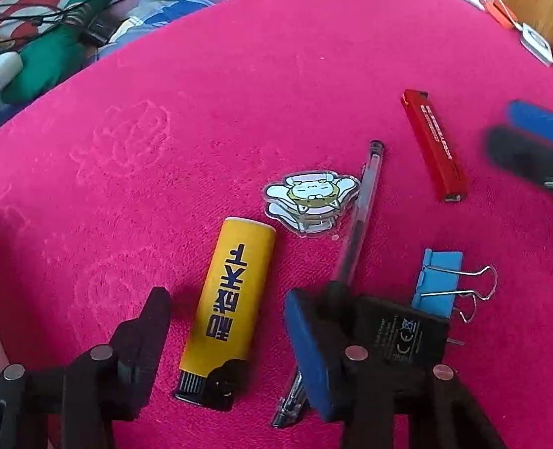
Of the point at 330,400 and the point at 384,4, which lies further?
the point at 384,4

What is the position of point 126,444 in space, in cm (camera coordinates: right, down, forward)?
(-5.9, 9.5, 9.3)

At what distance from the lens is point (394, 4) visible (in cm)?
25.2

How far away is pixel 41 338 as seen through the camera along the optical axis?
0.11 meters

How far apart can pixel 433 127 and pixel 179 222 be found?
153 mm

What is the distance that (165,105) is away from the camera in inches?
6.64

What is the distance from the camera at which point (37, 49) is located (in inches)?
8.22

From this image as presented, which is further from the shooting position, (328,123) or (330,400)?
(328,123)

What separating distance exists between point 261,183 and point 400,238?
7.4cm

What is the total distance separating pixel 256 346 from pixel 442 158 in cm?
13.7

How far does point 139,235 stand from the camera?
134 mm

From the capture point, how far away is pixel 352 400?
6.6 cm

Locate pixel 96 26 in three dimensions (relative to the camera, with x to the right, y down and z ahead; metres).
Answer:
(-0.217, -0.257, 0.275)

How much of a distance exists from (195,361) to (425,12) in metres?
0.39

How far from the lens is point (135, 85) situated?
0.18 m

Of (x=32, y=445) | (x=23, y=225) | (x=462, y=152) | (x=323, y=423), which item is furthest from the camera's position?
(x=462, y=152)

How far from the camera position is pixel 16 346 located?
102 millimetres

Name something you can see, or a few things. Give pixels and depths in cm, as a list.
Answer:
- yellow lighter (231, 296): 11.3 cm
